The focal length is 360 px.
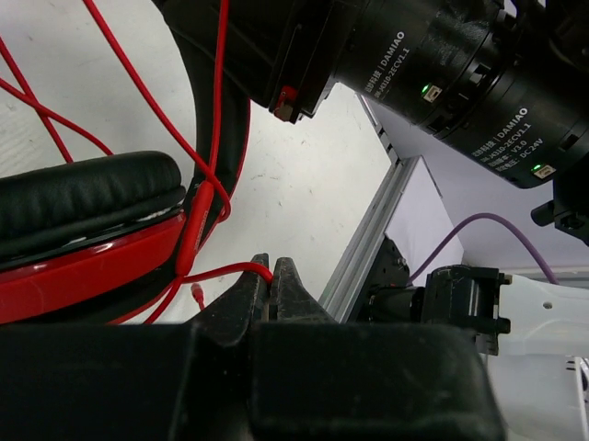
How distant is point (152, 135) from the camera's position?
0.894 feet

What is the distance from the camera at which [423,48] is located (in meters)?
0.139

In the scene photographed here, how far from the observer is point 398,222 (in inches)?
20.78

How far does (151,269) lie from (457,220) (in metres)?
0.634

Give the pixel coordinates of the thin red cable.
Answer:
(221,271)

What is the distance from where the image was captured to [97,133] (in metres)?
0.244

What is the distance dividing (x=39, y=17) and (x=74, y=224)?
189mm

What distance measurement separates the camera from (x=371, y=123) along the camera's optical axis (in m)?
0.543

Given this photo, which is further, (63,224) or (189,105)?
(189,105)

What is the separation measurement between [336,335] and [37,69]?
0.270 meters

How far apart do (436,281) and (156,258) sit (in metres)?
0.305

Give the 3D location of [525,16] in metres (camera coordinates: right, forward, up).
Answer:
(0.089, 0.133, 0.077)

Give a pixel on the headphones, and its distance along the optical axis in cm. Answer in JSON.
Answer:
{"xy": [83, 262], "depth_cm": 12.4}

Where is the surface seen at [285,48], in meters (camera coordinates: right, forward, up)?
(-0.001, 0.158, 0.077)

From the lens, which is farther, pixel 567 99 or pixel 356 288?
pixel 356 288

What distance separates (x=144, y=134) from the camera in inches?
10.57

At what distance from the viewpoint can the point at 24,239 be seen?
114mm

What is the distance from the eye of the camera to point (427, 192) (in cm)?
60.7
